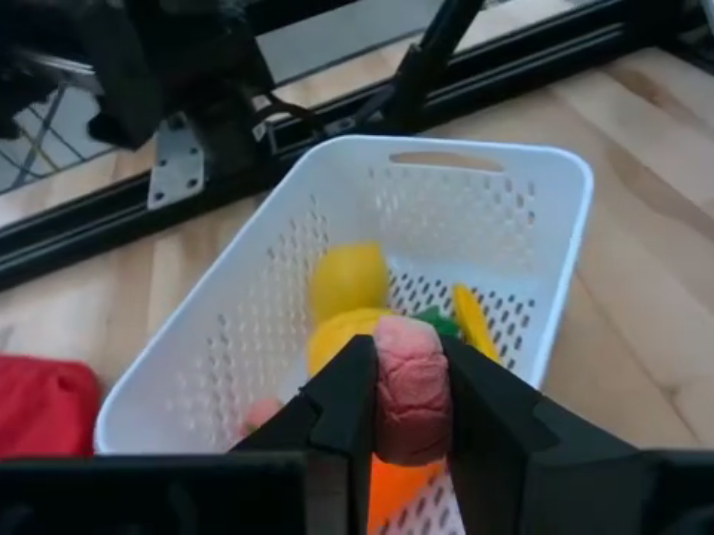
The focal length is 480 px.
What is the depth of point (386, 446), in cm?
8.8
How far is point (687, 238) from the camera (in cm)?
26.8
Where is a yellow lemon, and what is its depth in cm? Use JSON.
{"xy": [348, 275], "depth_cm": 26.1}
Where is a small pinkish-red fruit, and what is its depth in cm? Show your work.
Position in the image: (411, 357)
Opposite edges: (411, 318), (415, 466)
Apparent span = sqrt((415 - 411)^2 + (466 - 318)^2) = 148 px
Physical span ≈ 2.9 cm
Depth = focal length * physical span / apparent span = 480 * 2.9 / 148 = 9.4 cm
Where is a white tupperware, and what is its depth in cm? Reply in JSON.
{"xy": [476, 152], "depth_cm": 23.6}
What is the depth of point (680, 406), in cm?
21.3
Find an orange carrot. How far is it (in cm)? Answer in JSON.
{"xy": [394, 479], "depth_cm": 20.3}
